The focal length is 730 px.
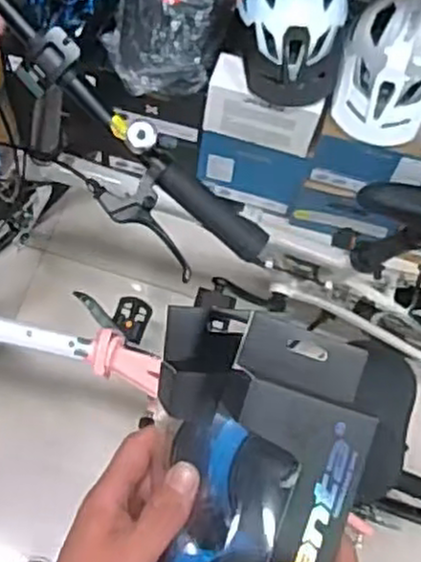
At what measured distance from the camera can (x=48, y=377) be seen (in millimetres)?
1641

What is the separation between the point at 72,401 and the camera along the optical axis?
1673 millimetres

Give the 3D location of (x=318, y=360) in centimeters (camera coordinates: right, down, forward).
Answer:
(7.1, 5.3, 50.9)

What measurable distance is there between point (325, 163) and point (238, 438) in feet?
3.90

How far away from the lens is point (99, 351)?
3.558 ft

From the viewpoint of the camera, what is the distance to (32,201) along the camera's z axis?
4.254 feet

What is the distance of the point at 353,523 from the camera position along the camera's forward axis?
129.0 cm

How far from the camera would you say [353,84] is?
146.9 cm

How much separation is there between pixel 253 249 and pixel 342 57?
0.86 m

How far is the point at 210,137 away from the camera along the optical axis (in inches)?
63.97

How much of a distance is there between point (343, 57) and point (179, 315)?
111.4 cm

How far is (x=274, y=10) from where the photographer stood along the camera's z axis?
4.510 ft

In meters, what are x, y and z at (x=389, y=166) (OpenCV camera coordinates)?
(0.355, -0.233, 1.507)

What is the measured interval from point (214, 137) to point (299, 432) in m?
1.22

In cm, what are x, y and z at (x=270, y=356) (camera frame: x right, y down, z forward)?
(3.8, 5.0, 49.9)

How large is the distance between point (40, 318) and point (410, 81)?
3.184ft

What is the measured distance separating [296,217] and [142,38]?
561 millimetres

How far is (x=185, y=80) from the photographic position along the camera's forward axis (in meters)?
1.47
